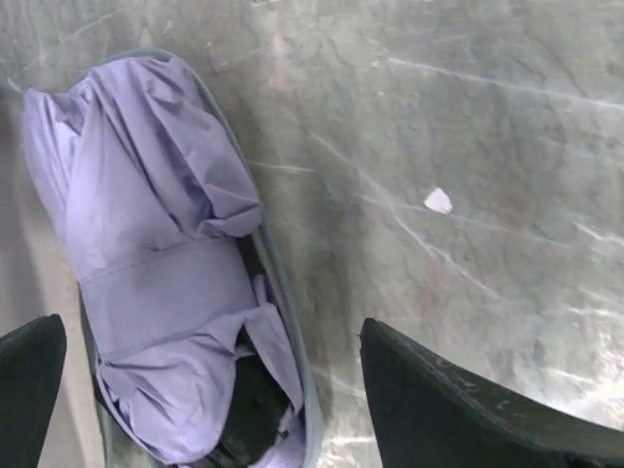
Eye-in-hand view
Input: Where in the image can you see a small white scrap? (Use "N/A" if it's out of view.)
Output: x=438, y=199
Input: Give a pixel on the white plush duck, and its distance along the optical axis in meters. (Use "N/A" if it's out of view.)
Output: N/A
